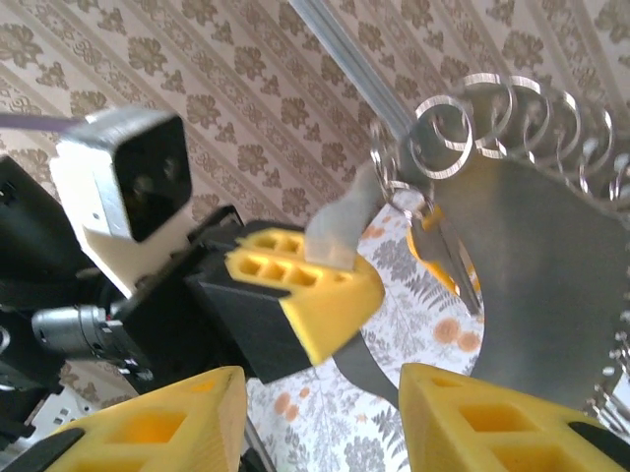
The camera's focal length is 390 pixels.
Relative to the camera, the point at <209, 167> sits at a depth of 78.4 cm.
From the viewpoint of this photo, the point at <449, 59> is 71.3 cm away.
Comparing the point at <512, 23> and the point at <100, 163>, the smaller distance from the camera belongs to the point at <100, 163>.
As far as I can tell, the point at <612, 29> is 49.8 cm from the camera.
The estimated depth of the point at <235, 431> from the camera is 8.2 cm.
The point at <411, 390> is at a depth of 8.1 cm.
